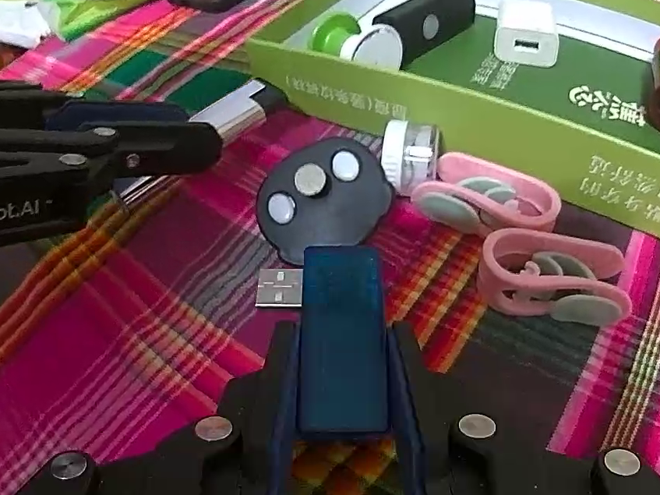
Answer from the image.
Counting items across the picture from one side, which side, right or left, should you count from for the green spool to be counted after the white charger?
Right
Tapping the tray at (506,137) on its right edge sends it which way, toward the centre or away from the centre of the image?
Toward the centre
If x increases rightward in the image, is the image x of the white charger minus the image x of the black oval disc negative or positive?
Positive
After a horizontal flip of this frame, like a selfie preview, where would the tray at (506,137) appear: right or left?
Left
